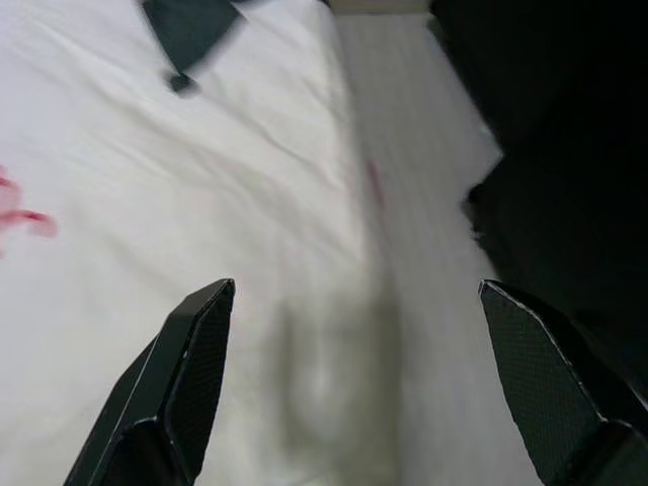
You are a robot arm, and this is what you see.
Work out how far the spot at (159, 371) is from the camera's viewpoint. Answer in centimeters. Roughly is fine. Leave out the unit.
7
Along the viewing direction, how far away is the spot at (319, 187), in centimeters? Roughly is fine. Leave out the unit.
25
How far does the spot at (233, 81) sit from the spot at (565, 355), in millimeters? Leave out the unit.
262
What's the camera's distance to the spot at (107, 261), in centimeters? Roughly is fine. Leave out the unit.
21
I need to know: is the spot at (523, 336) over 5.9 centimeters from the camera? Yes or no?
Yes.
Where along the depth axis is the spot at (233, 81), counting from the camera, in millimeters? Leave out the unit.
280
